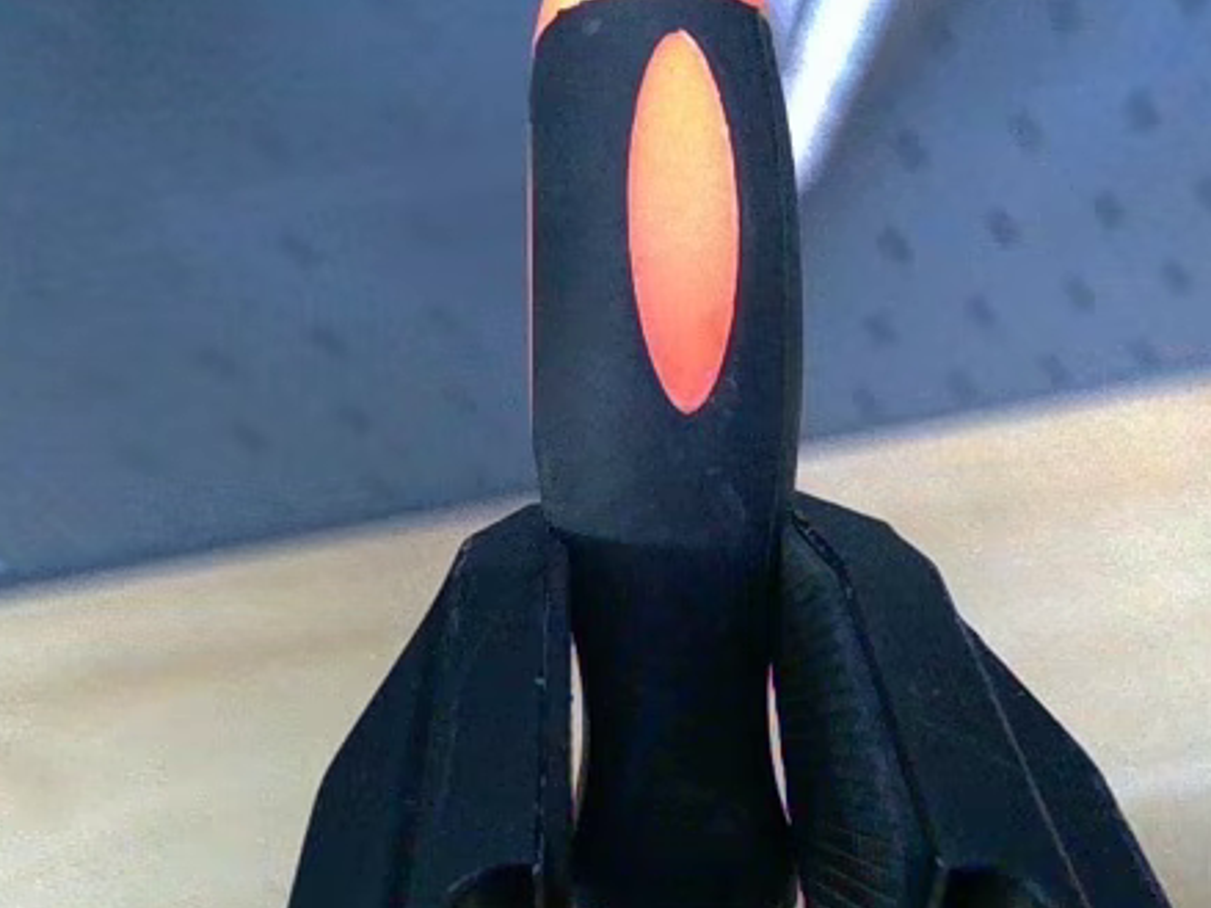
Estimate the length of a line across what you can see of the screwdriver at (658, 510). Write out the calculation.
Real size ≈ 1.9 cm
Opposite edges: (546, 513), (783, 508)
Size in pixels = √((783 − 546)² + (513 − 508)²) = 237 px
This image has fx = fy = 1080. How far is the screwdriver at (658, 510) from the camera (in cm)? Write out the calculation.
Depth = focal length × real size / size in pixels = 1080 × 1.9 / 237 = 8.7 cm
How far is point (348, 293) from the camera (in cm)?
24.8
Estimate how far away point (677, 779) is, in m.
0.085
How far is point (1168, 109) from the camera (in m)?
0.245
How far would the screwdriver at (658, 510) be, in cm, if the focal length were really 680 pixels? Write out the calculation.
Depth = focal length × real size / size in pixels = 680 × 1.9 / 237 = 5.5 cm
